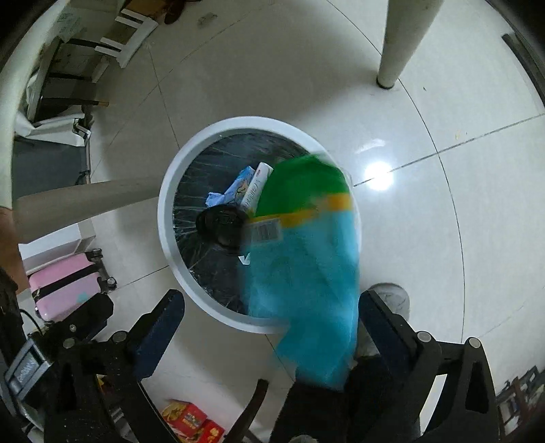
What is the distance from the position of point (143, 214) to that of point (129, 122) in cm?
26.7

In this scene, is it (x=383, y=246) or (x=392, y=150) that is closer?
(x=392, y=150)

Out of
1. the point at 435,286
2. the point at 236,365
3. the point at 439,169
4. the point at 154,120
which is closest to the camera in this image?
the point at 439,169

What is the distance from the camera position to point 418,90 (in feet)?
0.741

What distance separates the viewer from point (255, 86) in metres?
0.309

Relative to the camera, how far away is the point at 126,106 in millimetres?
404

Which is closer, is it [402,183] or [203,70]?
[402,183]

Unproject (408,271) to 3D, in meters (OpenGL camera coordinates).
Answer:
(0.244, -0.070, -0.311)

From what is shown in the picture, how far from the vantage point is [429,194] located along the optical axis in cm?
26.9

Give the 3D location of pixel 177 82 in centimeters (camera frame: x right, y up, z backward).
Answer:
(-21.2, 33.5, -34.8)

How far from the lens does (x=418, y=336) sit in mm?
62

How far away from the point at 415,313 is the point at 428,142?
32.2 centimetres

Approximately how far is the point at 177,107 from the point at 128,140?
0.628 feet

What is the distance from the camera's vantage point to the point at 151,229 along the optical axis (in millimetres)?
452

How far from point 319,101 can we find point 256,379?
2.207 feet

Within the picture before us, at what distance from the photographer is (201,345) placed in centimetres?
51.3

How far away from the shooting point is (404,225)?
29.7cm

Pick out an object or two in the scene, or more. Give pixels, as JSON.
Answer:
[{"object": "pink suitcase", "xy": [64, 286]}, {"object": "lined waste bin", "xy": [190, 164]}, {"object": "crumpled white wrapper", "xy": [253, 185]}, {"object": "black lid", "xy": [222, 225]}]
